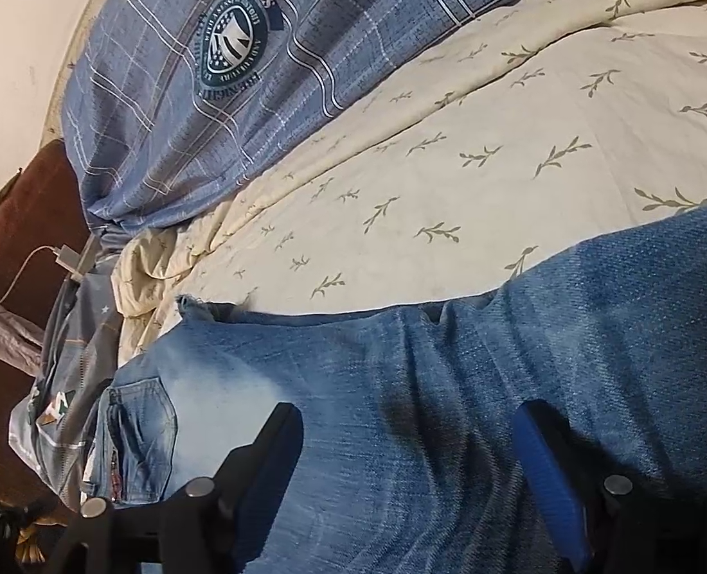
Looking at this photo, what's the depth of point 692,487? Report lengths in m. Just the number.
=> 0.061
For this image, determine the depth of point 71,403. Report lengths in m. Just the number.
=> 0.476
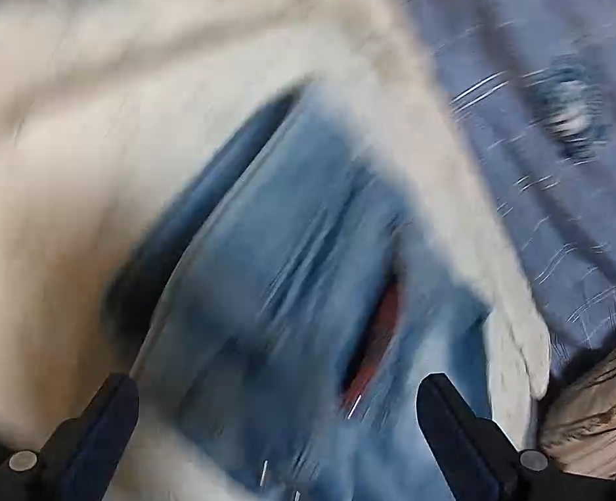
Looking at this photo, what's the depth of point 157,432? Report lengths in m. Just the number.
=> 0.176
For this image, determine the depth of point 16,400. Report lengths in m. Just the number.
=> 0.127
